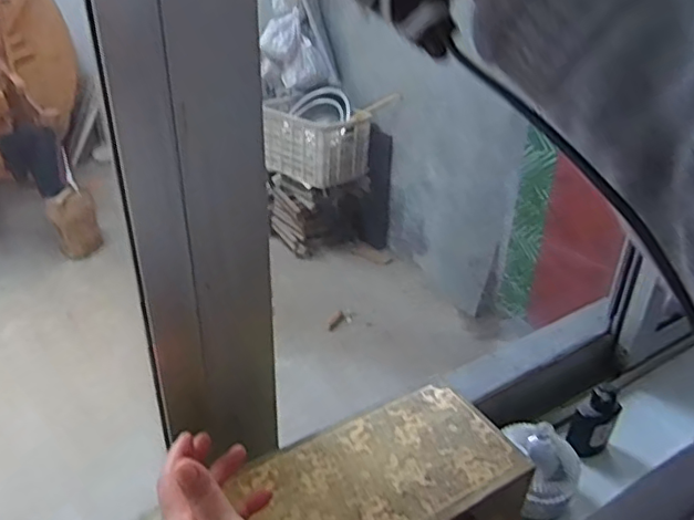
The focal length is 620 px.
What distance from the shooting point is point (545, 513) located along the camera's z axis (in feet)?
2.440

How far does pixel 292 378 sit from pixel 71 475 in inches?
33.71

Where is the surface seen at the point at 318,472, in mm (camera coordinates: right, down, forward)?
(-24, 176, 511)

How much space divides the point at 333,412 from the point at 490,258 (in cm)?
92.4

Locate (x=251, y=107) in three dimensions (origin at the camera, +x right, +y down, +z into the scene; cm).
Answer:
(-6.7, -10.6, 43.1)

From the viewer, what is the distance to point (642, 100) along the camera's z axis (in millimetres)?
284

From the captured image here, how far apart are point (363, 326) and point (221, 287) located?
2175 millimetres

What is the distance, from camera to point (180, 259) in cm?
45.8

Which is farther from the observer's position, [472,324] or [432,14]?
[472,324]

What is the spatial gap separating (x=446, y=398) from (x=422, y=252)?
2374 millimetres

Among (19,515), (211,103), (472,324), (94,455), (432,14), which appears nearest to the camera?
(432,14)

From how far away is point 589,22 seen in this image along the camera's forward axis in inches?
11.31

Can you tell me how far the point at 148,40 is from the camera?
1.237 ft

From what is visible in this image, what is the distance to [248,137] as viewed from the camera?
17.40 inches

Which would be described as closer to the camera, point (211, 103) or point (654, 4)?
point (654, 4)

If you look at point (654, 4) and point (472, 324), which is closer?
point (654, 4)

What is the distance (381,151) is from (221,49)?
2553 millimetres

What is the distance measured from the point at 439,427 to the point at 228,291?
227 mm

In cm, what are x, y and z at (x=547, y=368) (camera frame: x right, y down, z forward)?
(28.2, 15.4, 88.9)

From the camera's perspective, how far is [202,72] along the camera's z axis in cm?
40.2

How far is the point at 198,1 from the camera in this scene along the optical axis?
0.382 meters

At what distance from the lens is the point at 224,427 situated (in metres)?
0.569

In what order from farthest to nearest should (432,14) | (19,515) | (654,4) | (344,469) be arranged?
1. (19,515)
2. (344,469)
3. (432,14)
4. (654,4)
